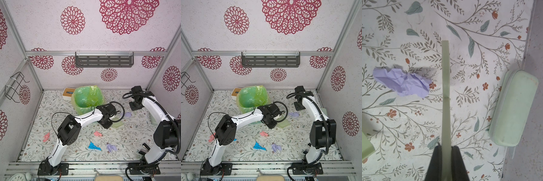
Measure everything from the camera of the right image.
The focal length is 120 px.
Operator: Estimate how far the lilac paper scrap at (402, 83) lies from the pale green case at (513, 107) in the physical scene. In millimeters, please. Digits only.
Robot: 238
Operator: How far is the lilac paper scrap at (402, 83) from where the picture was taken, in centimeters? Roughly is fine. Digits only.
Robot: 22
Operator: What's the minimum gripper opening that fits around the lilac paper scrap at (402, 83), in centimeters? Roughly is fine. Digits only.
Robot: 4
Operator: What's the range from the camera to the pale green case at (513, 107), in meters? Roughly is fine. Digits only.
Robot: 0.26
